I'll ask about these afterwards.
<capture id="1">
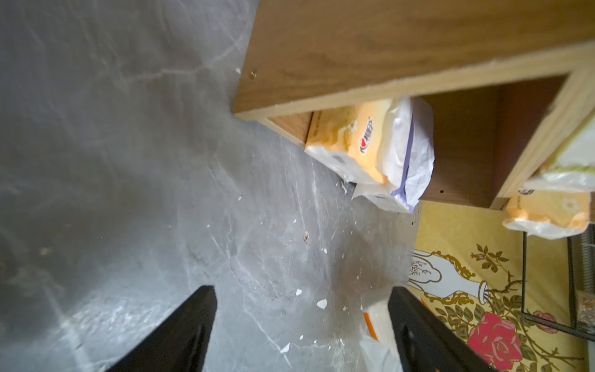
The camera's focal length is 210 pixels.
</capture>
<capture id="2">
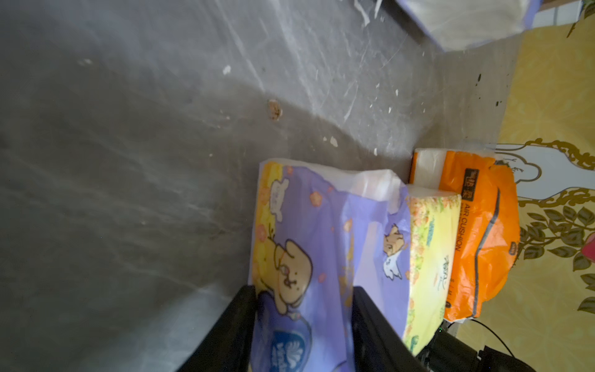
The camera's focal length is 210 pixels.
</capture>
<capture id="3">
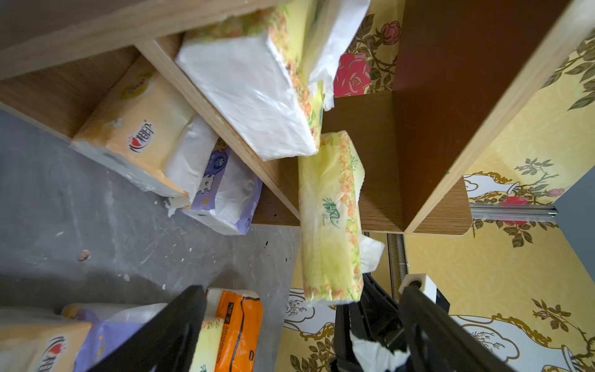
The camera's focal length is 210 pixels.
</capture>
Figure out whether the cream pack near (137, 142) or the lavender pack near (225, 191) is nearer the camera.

cream pack

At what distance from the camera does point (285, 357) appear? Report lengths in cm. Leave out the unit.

68.8

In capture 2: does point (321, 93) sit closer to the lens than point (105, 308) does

no

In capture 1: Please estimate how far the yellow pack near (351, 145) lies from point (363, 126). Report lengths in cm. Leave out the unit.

2.0

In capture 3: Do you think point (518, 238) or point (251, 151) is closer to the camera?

point (251, 151)

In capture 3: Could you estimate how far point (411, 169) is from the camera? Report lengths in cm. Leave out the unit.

26.0

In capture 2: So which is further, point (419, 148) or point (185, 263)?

point (419, 148)

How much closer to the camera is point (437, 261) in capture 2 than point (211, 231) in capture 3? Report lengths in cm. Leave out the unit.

20.5

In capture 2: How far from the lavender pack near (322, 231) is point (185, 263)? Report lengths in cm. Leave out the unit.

6.5

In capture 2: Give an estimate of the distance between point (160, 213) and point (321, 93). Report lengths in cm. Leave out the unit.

10.6

